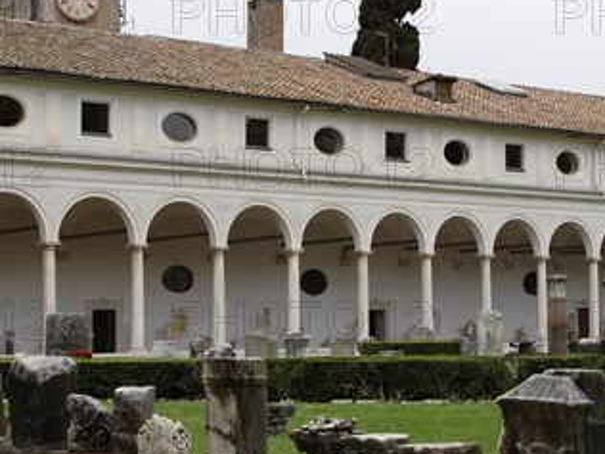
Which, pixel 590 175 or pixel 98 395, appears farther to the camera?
pixel 590 175

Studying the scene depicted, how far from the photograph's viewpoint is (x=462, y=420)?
659 inches

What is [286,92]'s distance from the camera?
37433 mm

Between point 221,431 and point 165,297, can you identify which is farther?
point 165,297

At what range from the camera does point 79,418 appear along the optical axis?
487 inches

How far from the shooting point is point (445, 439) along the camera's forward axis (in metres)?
14.2

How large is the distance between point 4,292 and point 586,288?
69.8ft

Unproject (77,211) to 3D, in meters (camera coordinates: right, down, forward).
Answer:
(-6.14, -0.42, 37.60)

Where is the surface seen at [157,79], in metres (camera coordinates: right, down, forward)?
(-3.70, -3.77, 35.10)

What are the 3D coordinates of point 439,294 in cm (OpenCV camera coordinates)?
(452, 222, 4499)

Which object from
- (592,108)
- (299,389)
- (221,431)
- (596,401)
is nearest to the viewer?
(596,401)

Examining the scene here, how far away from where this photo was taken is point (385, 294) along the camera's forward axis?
4372cm

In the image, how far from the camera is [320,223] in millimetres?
41701

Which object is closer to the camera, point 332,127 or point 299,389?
point 299,389

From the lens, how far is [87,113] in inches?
1363

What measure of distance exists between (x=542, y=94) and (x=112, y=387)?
91.0ft

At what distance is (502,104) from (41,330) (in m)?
16.9

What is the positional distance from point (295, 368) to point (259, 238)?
18.2 meters

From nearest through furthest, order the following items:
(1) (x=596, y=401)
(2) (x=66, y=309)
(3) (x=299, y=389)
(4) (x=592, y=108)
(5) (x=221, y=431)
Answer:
(1) (x=596, y=401), (5) (x=221, y=431), (3) (x=299, y=389), (2) (x=66, y=309), (4) (x=592, y=108)

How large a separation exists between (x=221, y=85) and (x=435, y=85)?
8703mm

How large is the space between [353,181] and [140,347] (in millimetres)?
8179

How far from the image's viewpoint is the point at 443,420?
1682 centimetres

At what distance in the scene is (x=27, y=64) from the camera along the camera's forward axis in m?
33.3
